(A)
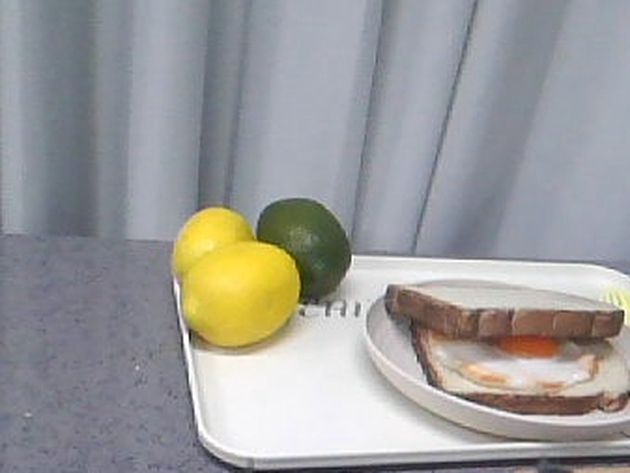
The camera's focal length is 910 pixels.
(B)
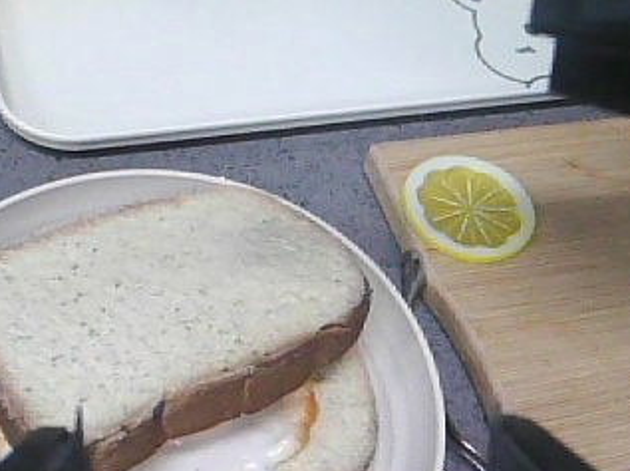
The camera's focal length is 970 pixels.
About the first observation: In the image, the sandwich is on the right.
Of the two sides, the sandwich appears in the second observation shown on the left.
